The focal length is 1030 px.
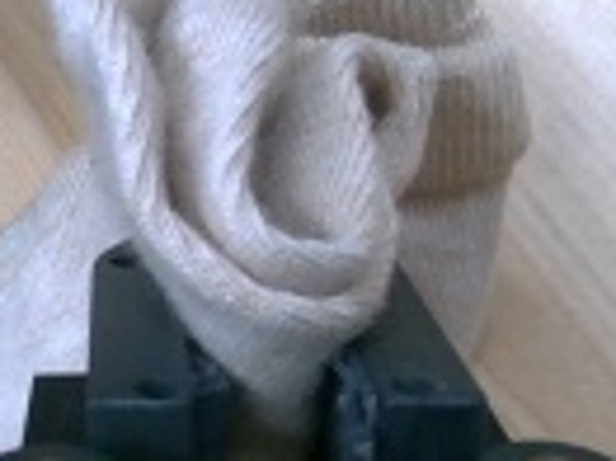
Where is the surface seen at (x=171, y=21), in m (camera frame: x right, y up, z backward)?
(-0.012, 0.017, -0.084)

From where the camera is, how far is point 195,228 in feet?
0.258

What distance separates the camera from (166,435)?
7.1 centimetres

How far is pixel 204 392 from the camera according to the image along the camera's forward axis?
0.252 feet

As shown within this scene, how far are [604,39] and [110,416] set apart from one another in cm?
11.6

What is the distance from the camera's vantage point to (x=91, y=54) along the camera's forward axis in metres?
0.080

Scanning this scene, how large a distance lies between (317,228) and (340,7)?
0.076ft

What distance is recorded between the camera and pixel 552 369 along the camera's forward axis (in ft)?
0.475

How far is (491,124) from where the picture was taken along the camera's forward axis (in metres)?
0.098

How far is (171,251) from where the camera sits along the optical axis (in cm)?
7.6

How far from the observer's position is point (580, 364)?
0.473ft

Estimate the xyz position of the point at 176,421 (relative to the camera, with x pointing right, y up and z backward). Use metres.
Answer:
(-0.009, -0.013, -0.071)

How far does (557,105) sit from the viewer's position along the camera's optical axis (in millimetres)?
160

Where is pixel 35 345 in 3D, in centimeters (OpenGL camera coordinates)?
(-2.5, -1.1, -9.2)
